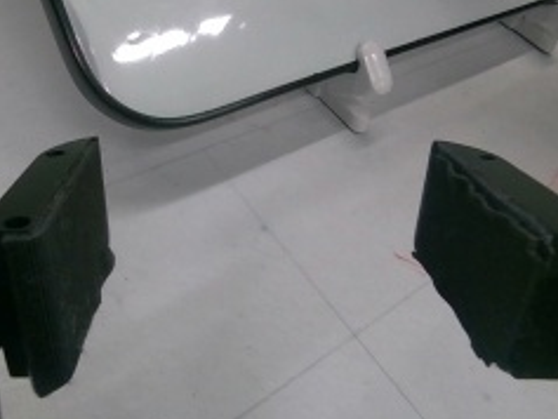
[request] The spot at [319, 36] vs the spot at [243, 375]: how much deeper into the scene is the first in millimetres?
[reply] 47 mm.
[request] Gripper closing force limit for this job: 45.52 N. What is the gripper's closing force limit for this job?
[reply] 45.52 N
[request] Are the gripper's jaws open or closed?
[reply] The jaws are open, with a wide gap between them.
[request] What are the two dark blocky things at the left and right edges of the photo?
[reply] The gripper's jaws
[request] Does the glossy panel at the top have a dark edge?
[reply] Yes, it does.
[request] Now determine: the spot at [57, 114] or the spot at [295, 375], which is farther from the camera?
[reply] The spot at [57, 114].
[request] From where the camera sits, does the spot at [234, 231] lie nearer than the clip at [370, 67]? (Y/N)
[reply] Y.
